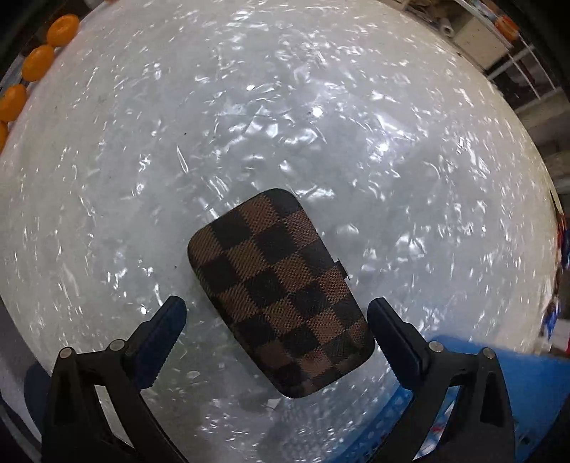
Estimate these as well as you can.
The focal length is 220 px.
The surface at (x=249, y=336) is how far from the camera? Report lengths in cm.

approximately 9.3 centimetres

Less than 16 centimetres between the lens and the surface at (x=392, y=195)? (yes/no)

yes

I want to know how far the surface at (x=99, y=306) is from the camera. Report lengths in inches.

approximately 4.4 inches

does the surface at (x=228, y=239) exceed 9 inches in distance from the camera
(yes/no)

no

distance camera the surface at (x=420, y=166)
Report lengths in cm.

approximately 12.6 centimetres

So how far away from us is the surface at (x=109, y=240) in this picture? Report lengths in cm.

approximately 11.4 centimetres

